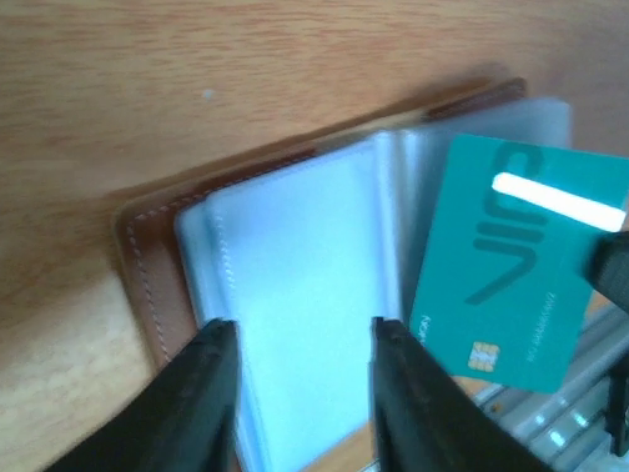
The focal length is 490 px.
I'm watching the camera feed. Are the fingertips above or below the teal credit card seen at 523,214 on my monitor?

below

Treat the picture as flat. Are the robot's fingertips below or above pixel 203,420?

above

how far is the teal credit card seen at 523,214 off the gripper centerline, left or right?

right 6.6 centimetres

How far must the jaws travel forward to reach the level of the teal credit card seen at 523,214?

5.8 centimetres

